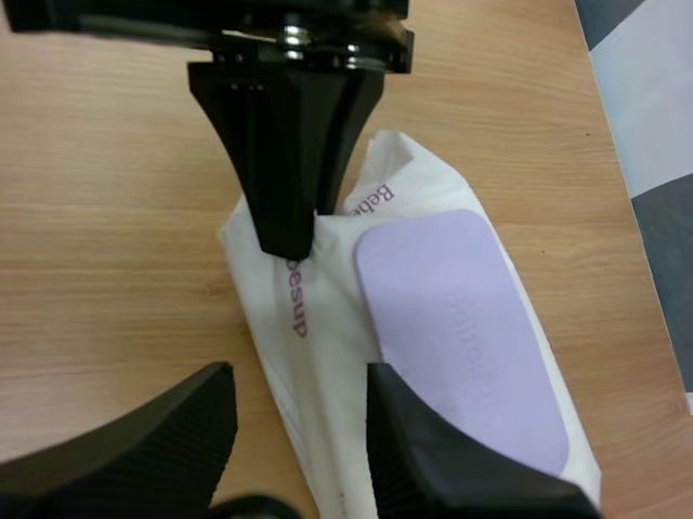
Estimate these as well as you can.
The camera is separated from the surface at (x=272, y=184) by 15.6 cm.
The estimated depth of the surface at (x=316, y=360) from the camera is 16.7 cm.
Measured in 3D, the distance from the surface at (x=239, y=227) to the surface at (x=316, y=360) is 6.4 cm.
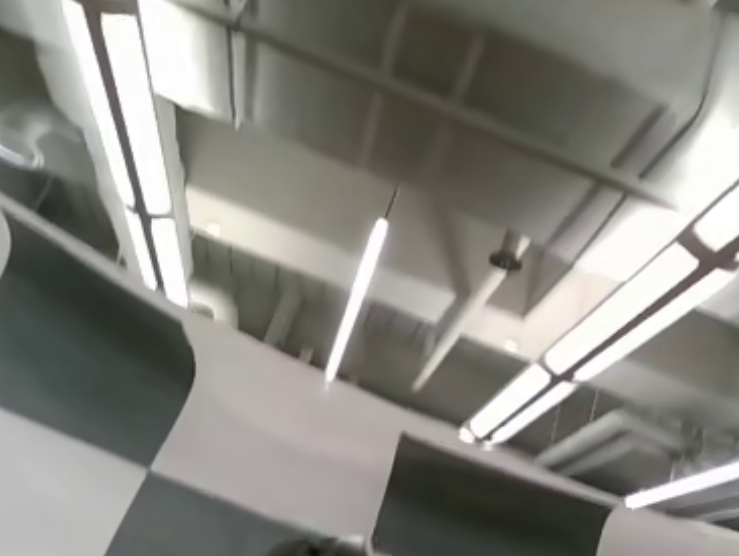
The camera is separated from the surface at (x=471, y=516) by 52.0 cm.
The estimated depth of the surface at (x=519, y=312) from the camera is 488.1 cm.
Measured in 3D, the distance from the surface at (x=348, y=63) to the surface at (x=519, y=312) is 227.5 cm.
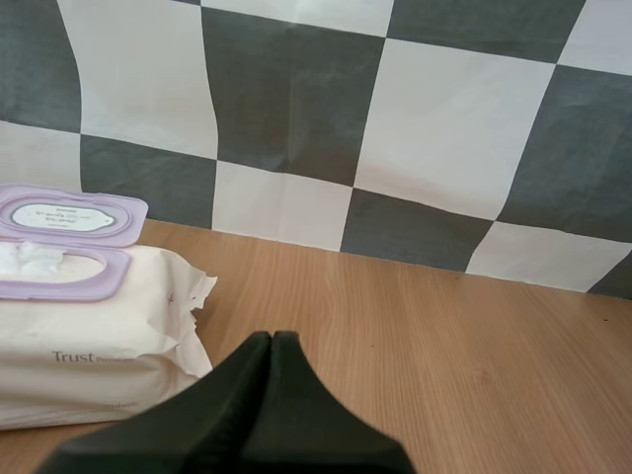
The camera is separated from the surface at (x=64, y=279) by 22.7 cm.
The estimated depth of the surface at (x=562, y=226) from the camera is 41.4 cm.
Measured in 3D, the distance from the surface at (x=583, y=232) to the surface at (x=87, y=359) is 47.1 cm.
